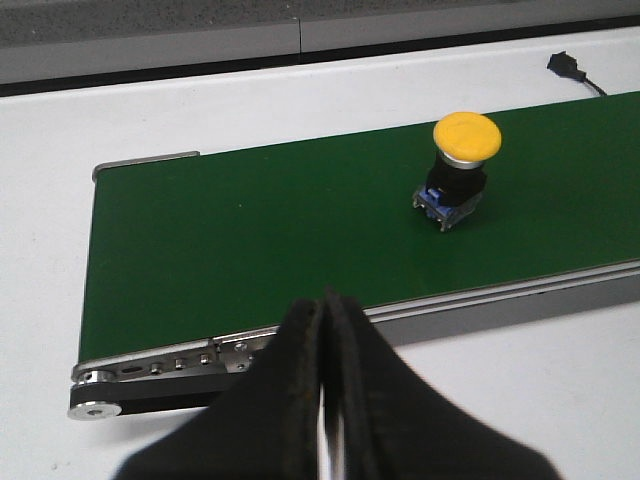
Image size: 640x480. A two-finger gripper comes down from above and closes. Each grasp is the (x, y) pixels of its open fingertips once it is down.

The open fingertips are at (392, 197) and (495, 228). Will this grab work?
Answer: No

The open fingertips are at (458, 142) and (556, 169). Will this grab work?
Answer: No

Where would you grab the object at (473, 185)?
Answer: [[410, 153], [507, 180]]

